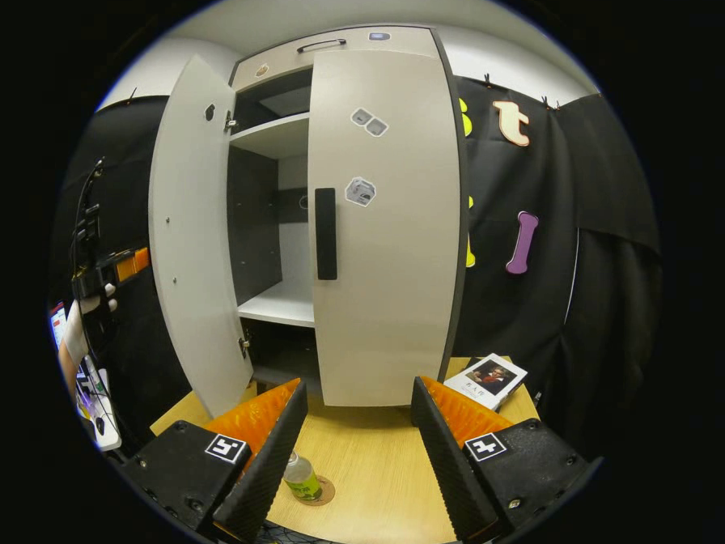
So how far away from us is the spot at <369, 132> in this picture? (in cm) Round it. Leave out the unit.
35
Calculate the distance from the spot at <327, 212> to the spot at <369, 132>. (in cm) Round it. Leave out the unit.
18
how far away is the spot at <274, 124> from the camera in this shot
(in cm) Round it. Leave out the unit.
37
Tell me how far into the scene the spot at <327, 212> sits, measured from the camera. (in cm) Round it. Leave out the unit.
38
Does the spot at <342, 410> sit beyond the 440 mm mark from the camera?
yes
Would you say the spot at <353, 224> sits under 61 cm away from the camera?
yes
